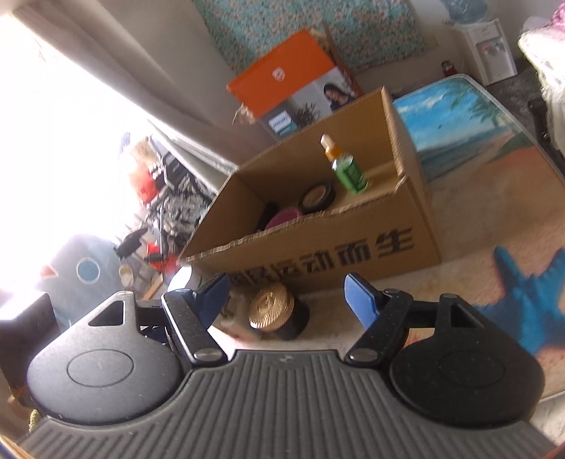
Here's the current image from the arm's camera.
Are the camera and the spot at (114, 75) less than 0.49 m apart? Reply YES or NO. NO
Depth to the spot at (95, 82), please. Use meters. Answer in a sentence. The spot at (95, 82) sits about 1.14 m away.
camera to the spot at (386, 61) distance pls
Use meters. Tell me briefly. 1.38 m from the camera.
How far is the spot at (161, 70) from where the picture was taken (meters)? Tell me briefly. 1.23 m, roughly.
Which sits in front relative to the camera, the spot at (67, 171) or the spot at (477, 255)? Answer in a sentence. The spot at (477, 255) is nearer.
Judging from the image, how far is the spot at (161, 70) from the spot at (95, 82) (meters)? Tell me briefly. Roughly 0.45 m.
